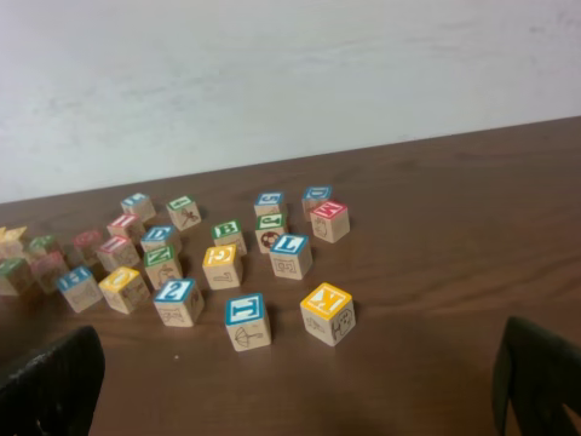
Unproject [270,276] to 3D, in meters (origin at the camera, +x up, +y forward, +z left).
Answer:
(-0.057, 0.383, 0.019)

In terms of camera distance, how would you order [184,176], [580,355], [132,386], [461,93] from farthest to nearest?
[184,176] > [461,93] > [132,386] > [580,355]

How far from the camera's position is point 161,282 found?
39.3 centimetres

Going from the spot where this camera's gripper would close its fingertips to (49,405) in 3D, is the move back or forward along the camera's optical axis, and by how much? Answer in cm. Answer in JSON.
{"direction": "back", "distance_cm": 2.2}

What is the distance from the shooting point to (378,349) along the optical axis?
28.9 centimetres

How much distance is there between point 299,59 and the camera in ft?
1.79

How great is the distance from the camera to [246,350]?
0.31 metres

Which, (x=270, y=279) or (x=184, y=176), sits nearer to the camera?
(x=270, y=279)

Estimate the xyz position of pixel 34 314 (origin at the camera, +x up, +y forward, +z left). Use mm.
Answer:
(-99, 402, 263)

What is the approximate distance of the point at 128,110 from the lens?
1.949 ft

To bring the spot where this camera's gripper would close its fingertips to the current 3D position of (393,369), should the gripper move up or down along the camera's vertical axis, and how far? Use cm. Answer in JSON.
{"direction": "down", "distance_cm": 7.1}

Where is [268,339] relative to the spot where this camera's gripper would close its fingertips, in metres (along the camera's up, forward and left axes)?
(-0.061, 0.214, 0.018)

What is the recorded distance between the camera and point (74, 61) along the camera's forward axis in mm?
559

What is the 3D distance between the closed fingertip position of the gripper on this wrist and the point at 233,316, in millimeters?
216

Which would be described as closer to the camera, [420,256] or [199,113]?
[420,256]

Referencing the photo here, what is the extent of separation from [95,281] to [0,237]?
21.0 cm

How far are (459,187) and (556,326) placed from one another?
0.709 feet

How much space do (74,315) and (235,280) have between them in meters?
0.17

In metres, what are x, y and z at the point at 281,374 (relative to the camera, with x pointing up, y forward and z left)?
(-0.114, 0.286, 0.007)

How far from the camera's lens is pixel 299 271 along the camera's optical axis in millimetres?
366

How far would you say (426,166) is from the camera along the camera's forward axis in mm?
520

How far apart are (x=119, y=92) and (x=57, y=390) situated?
58.9cm

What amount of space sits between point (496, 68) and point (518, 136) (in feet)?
0.33

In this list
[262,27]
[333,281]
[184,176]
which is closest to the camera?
[333,281]

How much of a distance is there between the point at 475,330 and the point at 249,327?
167 mm

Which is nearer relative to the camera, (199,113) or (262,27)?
(262,27)

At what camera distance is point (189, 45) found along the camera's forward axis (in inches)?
21.33
